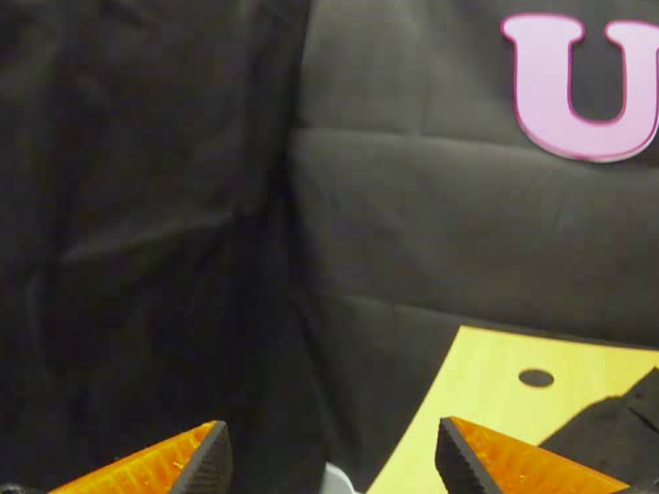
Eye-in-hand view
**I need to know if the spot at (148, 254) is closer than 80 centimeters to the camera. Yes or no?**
yes

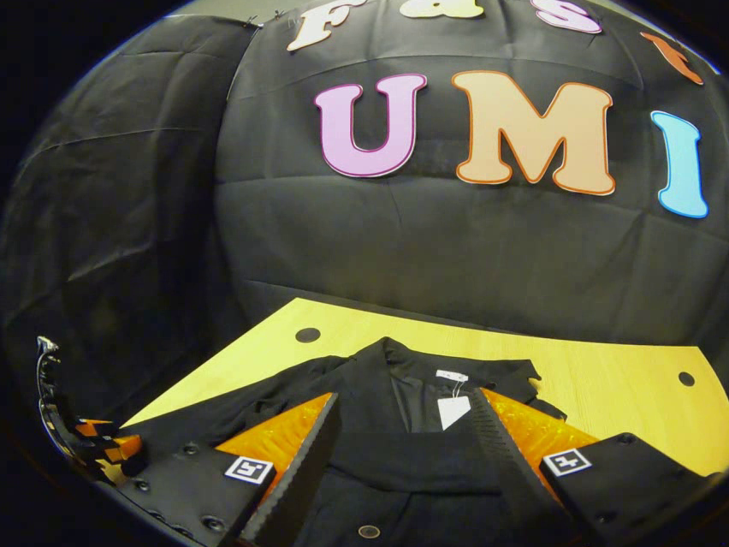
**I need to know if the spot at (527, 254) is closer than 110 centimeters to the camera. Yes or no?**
yes

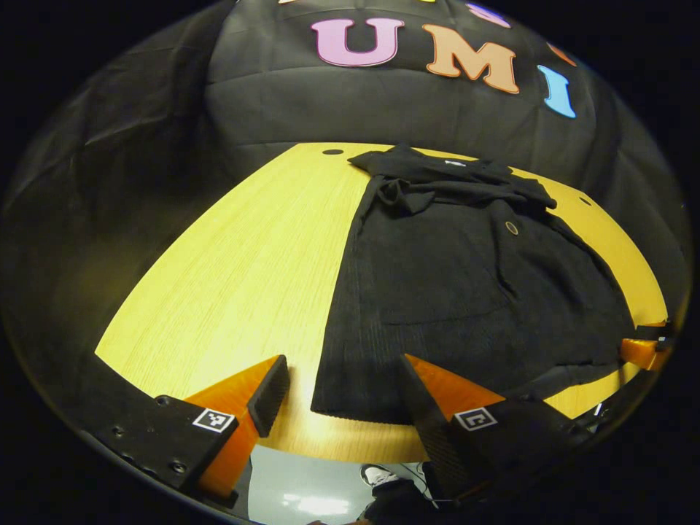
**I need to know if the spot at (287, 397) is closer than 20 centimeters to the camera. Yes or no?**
yes

